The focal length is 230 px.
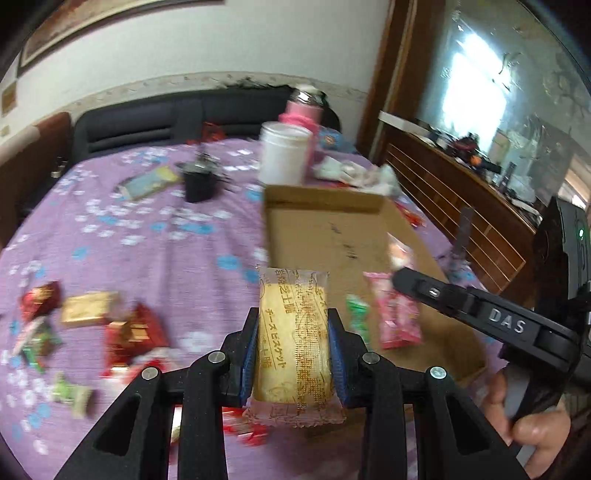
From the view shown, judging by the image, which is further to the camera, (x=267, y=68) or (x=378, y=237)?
(x=267, y=68)

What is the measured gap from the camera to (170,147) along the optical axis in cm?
46.4

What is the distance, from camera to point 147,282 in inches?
8.29

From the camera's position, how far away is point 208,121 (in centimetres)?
110.2

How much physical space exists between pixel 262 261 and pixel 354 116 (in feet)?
5.818

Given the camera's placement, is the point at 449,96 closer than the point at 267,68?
Yes

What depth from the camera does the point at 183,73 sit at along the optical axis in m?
1.004

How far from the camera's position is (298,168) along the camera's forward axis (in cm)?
37.9

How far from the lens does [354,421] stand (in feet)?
0.480

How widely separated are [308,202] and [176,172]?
27.0cm

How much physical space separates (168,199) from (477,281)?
53.6cm

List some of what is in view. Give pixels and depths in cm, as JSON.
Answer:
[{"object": "purple flowered tablecloth", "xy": [159, 251], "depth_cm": 24.3}, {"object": "shallow brown cardboard tray", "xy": [332, 229], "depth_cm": 31.8}, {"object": "yellow cellophane-wrapped biscuit packet", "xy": [294, 340], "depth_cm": 9.7}, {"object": "small green sweet", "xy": [357, 318], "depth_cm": 20.2}]

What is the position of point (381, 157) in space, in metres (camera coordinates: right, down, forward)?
(0.554, -0.599, 1.236)

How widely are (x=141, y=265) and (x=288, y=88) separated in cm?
151.1

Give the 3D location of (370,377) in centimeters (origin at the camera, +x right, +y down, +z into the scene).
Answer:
(2.8, 4.4, 6.9)

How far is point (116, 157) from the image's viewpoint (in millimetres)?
429

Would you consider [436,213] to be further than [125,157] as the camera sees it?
Yes

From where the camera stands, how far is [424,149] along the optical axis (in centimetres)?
87.4
